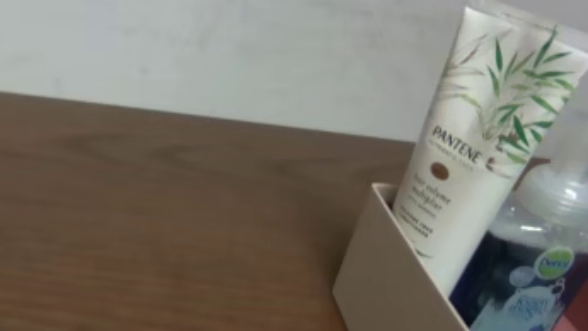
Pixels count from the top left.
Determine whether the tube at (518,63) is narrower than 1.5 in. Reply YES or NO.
NO
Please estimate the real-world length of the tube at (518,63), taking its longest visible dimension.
Approximately 5.0 in.
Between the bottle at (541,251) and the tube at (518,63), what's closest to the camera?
The tube is closer to the camera.
